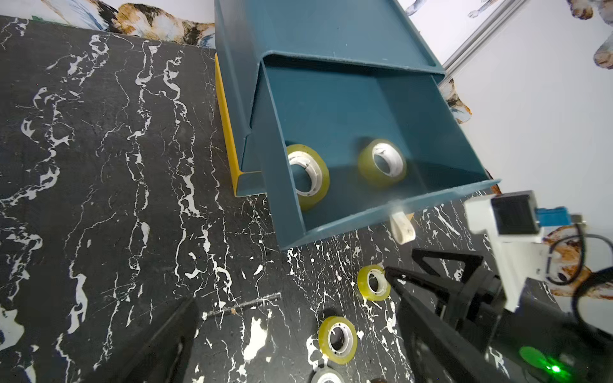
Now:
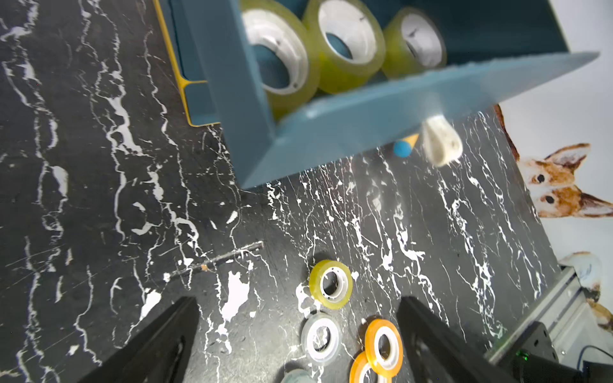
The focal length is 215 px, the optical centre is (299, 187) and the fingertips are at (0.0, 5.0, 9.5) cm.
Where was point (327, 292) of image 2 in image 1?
[334, 347]
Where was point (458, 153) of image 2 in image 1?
[413, 237]
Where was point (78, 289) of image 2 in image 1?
[142, 318]
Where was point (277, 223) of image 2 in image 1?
[293, 278]
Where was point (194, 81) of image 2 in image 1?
[246, 172]
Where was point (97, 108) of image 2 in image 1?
[175, 183]
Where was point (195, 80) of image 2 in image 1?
[247, 172]
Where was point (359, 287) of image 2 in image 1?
[364, 347]
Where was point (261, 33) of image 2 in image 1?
[298, 160]
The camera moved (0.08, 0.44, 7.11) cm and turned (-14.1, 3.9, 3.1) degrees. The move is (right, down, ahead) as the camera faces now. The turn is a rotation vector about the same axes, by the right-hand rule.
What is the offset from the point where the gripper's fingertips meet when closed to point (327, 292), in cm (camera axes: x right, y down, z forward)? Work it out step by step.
Match in image 1: (334, 347)
Lens distortion: small, but non-square pixels can throw off triangulation
Depth by eye ≈ 25.6 cm
Right of the camera ≈ 3.3 cm
Down from the camera ≈ 11.8 cm
From the fingertips = (right, down, depth) - fingertips = (3.3, 11.8, 25.6) - (0.0, 5.0, 9.5) = (3.3, 6.8, 16.1) cm
Between the fingers? no
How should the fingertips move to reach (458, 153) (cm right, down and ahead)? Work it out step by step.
Match in image 1: (413, 237)
Lens distortion: small
With the camera's turn undone = (413, 237) rotated by (14.1, -3.9, -3.1) degrees = (394, 177)
Parallax in x = 394 - 458 = -64 px
Pixels from centre = 394 - 299 = 95 px
Depth = (focal length · move right - pixels from centre · move ahead) / parallax = (215 · 0.08 - 95 · 7.11) / (-64) = (17.2 - 675.45) / (-64) = -658.25 / (-64) = 10.3 cm
Right of the camera ≈ 7.7 cm
Down from the camera ≈ -1.5 cm
From the fingertips = (right, down, depth) - fingertips = (7.7, -1.5, 10.3) - (0.0, 5.0, 9.5) = (7.7, -6.5, 0.8) cm
Between the fingers? no
